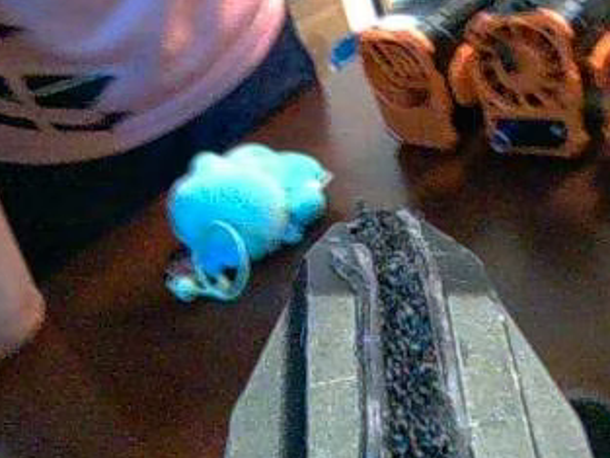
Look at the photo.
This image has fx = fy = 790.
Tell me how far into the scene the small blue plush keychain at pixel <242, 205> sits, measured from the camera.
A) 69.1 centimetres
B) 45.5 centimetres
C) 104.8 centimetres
B

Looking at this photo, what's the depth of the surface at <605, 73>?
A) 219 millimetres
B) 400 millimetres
B

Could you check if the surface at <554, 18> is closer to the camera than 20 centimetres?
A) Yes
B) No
B

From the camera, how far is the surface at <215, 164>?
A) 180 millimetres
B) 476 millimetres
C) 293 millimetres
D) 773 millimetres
B

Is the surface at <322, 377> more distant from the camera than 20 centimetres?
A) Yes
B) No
B

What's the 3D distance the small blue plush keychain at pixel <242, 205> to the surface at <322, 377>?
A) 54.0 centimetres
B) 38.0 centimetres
B

